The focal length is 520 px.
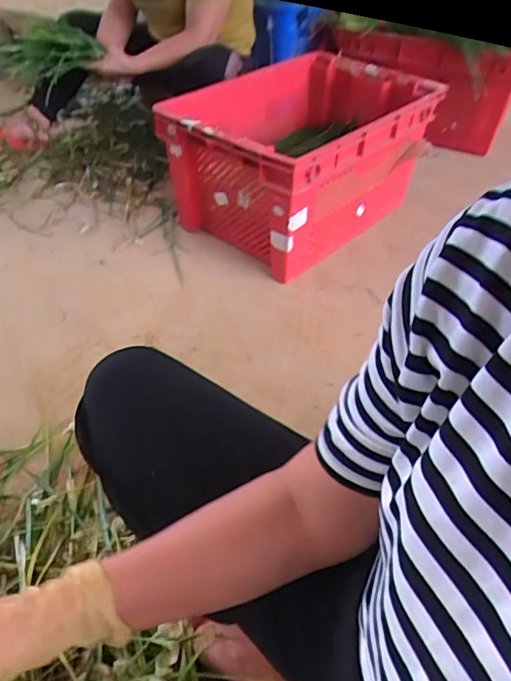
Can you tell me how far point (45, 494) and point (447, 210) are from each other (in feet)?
4.303

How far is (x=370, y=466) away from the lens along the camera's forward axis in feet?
1.060

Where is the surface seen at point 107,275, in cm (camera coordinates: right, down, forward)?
(-34.8, -15.4, 122.6)

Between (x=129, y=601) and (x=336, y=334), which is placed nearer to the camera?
(x=129, y=601)

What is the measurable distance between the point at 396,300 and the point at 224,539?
0.220 m

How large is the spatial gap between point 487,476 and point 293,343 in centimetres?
85.5

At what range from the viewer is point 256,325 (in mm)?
1109

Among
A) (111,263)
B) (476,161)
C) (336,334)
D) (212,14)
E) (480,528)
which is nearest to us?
(480,528)

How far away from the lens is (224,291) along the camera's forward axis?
3.843ft

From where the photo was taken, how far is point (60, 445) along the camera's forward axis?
2.791 ft

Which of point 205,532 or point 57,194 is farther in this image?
point 57,194

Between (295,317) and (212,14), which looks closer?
(295,317)

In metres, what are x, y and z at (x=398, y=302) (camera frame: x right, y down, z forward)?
(0.080, -0.021, 0.290)

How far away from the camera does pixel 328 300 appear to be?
115.9cm

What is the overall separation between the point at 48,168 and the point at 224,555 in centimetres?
141.8

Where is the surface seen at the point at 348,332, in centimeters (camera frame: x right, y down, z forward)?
(19.5, -1.8, 109.8)

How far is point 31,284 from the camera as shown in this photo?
1145mm

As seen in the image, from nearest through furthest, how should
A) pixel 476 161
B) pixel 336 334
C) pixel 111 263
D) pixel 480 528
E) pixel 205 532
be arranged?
pixel 480 528, pixel 205 532, pixel 336 334, pixel 111 263, pixel 476 161

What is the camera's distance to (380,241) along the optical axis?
1.346 m

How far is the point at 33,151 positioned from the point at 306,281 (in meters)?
0.949

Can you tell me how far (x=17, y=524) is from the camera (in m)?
0.743

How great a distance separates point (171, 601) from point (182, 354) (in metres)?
0.692

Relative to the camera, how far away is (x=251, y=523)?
1.280 feet
